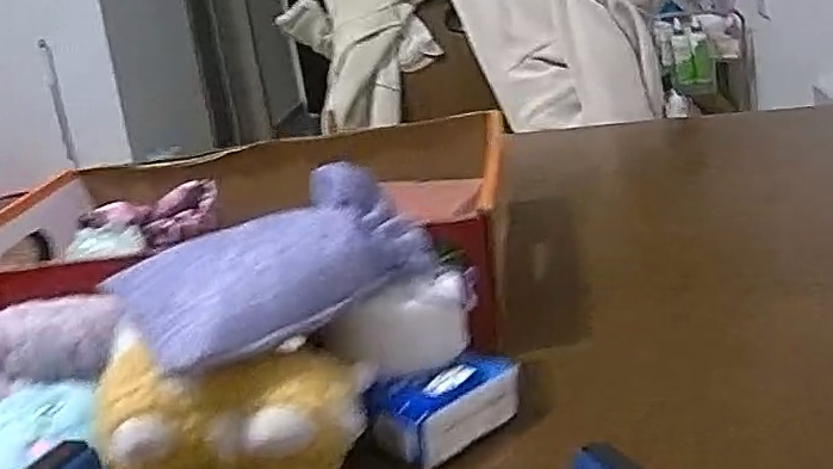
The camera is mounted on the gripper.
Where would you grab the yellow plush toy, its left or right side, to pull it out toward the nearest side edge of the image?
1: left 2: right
1
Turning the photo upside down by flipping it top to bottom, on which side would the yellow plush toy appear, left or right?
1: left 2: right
1
